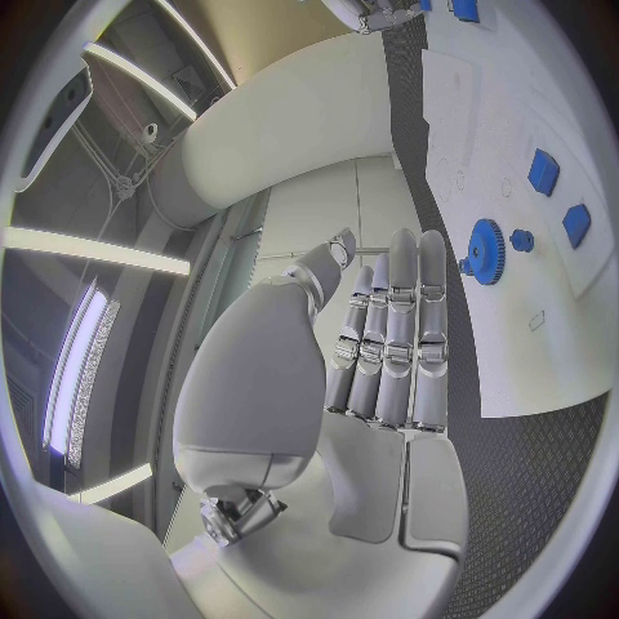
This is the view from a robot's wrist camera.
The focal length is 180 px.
**Question:** Camera-to-surface at <172, 225> range, in metres? Number only.
**Answer:** 1.59

**Question:** For this photo, is the surface at <341, 174> or the surface at <321, 328> closer to the camera?
**Answer:** surface at <321, 328>

**Question:** Is the surface at <157, 334> farther from the camera than the surface at <418, 230>? Return a boolean.
**Answer:** True

**Question:** Check: the surface at <218, 179> nearer than 0.6 metres to camera? Return a boolean.
**Answer:** False

**Question:** How far does the surface at <227, 178> lie from the point of view of this shot, in metres? Number only.
**Answer:** 1.24

